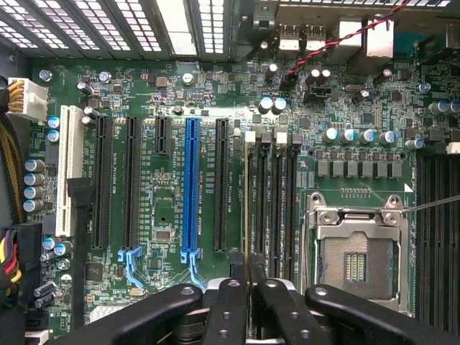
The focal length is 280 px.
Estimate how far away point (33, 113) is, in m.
0.184
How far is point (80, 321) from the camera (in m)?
0.192
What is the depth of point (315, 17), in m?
0.176
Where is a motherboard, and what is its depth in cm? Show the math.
Location: (211, 162)
Edges: (31, 198), (415, 197)
Size in pixels = √((415 − 31)² + (198 − 197)²) = 384 px
Physical size ≈ 26.9 cm
Distance = focal length × physical size / size in pixels = 280 × 26.9 / 384 = 19.6 cm
